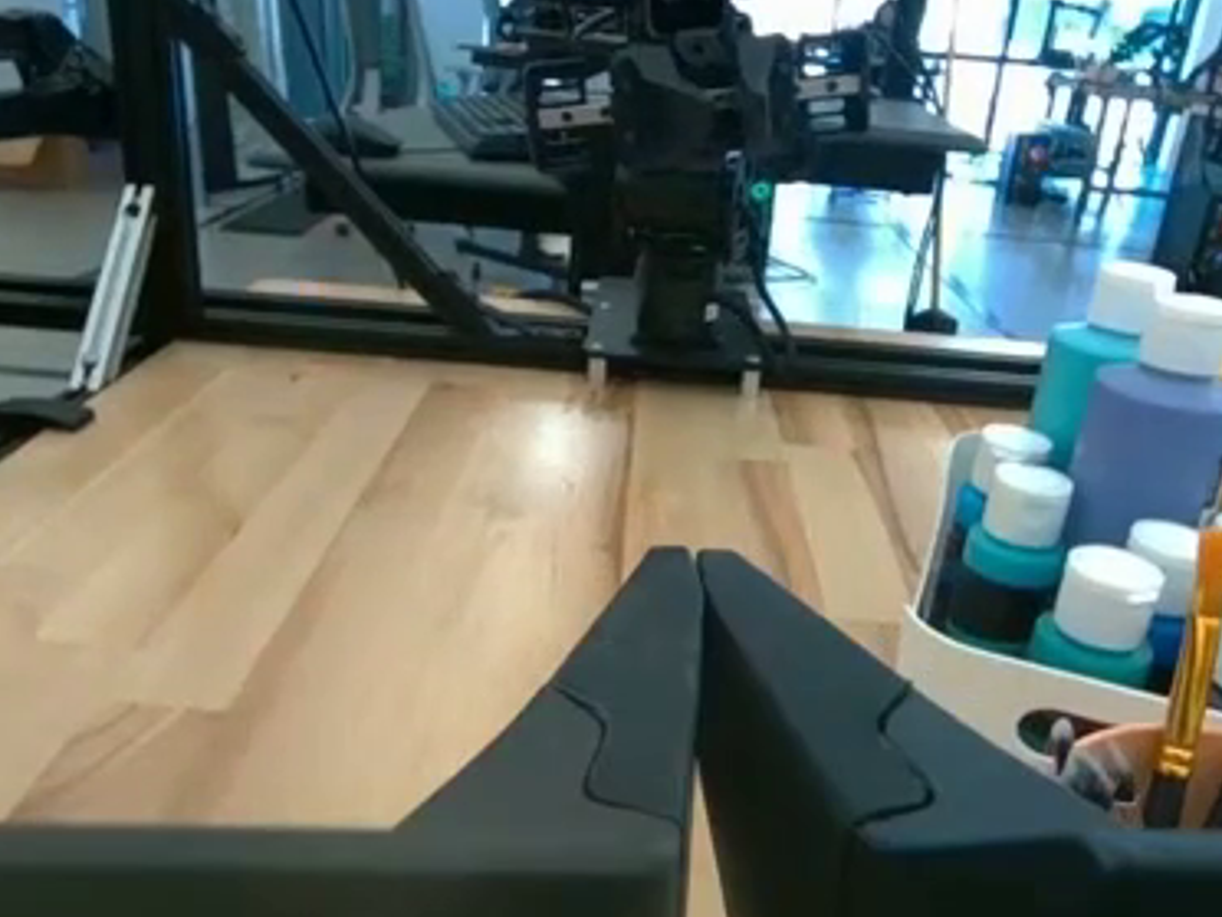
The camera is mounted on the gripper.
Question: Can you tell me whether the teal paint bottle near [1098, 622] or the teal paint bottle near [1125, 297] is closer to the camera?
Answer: the teal paint bottle near [1098, 622]

